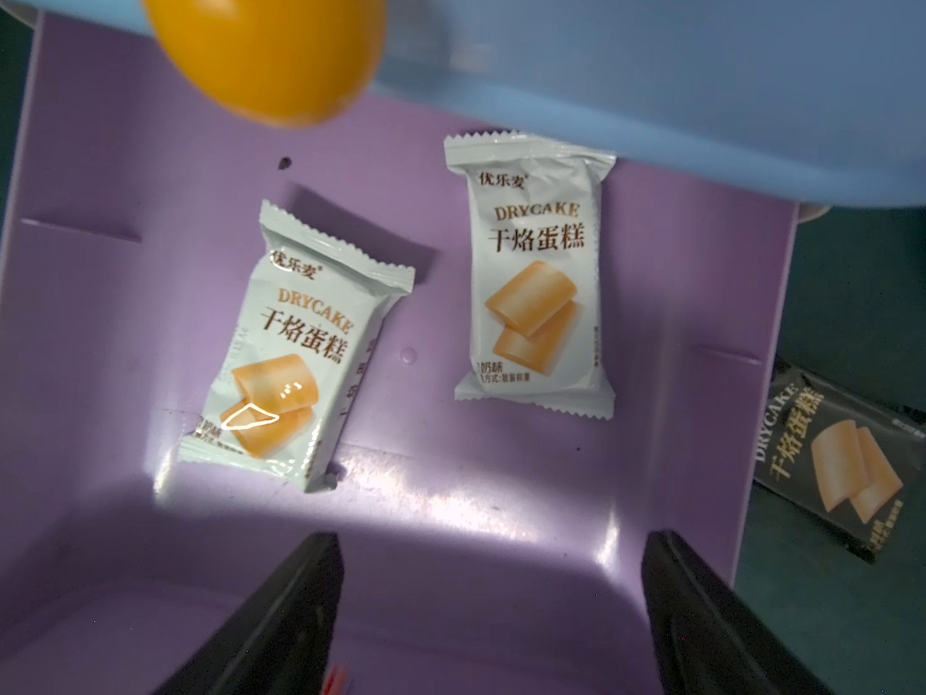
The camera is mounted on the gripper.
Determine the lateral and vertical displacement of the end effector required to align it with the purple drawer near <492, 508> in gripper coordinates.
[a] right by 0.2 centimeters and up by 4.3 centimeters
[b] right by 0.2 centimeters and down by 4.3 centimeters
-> b
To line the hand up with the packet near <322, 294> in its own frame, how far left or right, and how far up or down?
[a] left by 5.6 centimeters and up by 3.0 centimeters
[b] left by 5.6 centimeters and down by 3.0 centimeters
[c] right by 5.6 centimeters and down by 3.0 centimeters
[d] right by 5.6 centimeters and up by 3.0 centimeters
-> a
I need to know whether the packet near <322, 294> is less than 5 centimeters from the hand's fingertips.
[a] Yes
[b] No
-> b
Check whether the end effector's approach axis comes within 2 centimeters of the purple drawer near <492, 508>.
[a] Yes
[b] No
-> b
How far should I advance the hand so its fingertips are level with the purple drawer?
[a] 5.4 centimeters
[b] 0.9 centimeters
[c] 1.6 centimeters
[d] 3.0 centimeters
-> a
